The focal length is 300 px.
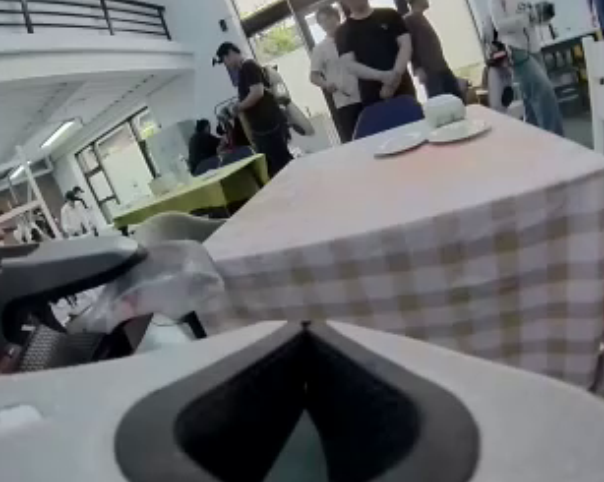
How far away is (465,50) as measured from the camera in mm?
3355

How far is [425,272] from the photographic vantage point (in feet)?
1.264

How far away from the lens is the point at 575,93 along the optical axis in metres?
2.590

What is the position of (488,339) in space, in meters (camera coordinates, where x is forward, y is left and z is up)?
(0.411, -0.276, -0.159)

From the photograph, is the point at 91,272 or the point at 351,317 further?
the point at 351,317

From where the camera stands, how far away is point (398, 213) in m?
0.393

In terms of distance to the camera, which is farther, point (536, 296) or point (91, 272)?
point (536, 296)

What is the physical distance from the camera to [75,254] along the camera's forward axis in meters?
0.131

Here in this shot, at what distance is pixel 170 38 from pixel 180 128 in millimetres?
1873

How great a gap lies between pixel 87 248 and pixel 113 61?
14.017 ft

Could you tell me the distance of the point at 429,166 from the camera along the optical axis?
497 millimetres

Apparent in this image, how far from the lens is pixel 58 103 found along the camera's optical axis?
10.327 ft

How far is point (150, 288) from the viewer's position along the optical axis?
0.124m

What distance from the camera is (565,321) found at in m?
0.358

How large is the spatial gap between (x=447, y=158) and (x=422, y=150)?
0.106 meters

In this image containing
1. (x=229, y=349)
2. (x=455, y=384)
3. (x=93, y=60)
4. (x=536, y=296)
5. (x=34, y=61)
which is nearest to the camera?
(x=455, y=384)

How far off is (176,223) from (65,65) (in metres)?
3.169

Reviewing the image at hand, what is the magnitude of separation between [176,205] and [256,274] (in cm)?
146.6

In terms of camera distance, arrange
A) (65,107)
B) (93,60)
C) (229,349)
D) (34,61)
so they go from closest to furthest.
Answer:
(229,349)
(34,61)
(93,60)
(65,107)

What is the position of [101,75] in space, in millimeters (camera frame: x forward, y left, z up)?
(2942, 2581, 1950)

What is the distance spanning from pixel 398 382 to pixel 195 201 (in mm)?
1746

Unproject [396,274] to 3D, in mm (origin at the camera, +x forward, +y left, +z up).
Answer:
(399, -126, -48)

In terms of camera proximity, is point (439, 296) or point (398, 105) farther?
point (398, 105)
